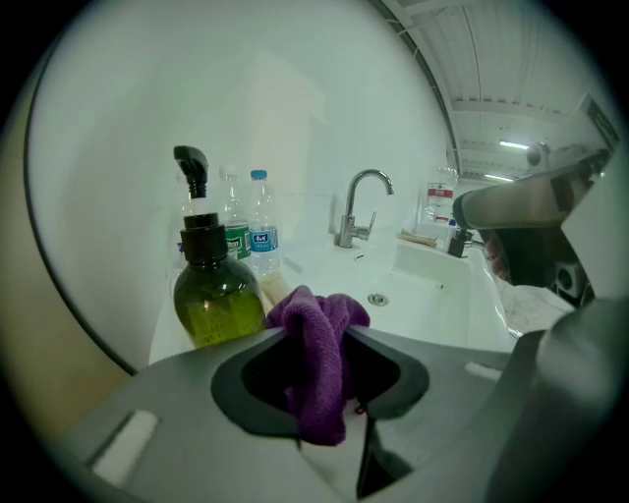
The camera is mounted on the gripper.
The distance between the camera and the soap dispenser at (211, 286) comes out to 7 centimetres.
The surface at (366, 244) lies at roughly 54 centimetres from the camera.
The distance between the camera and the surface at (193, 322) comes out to 7 centimetres.
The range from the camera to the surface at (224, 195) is 22 centimetres.
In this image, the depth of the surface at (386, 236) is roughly 71 centimetres.
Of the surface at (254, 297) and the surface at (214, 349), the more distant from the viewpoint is the surface at (254, 297).
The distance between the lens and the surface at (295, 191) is 40 centimetres.
